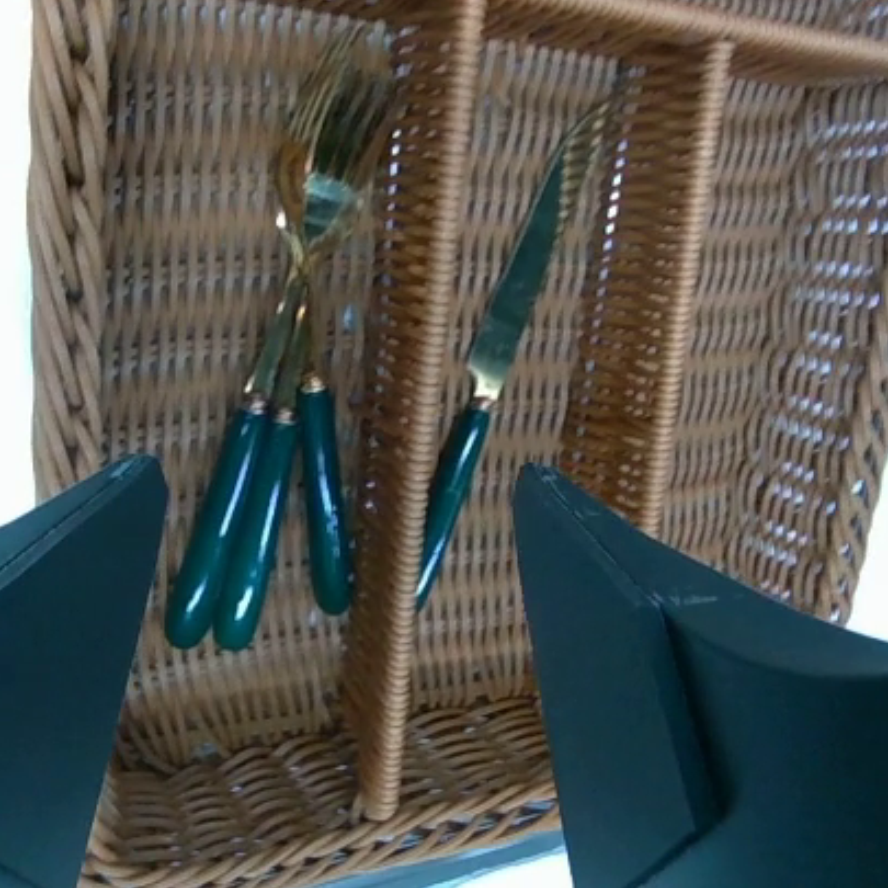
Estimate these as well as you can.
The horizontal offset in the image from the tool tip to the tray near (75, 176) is 0.06m left.
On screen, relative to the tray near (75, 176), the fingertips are lower.
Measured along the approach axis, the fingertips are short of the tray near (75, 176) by 0.08m.
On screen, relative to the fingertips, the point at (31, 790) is lower.
